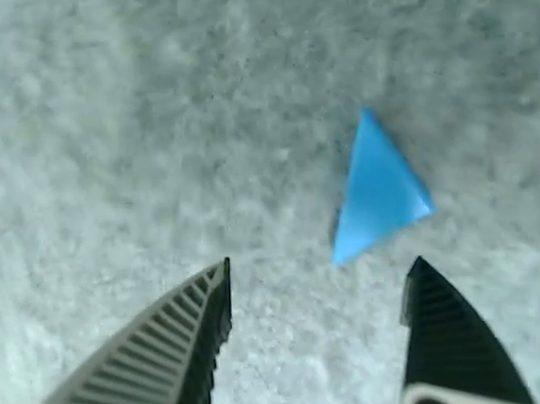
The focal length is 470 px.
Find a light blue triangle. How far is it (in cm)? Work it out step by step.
Location: (387, 197)
Edges: (347, 185), (431, 202)
Apparent span = sqrt((431 - 347)**2 + (202 - 185)**2) = 86 px
Actual span ~ 2.4 cm
Depth = focal length * actual span / apparent span = 470 * 2.4 / 86 = 13.1 cm
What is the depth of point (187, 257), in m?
0.148
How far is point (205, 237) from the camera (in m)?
0.144
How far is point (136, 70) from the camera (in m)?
0.130
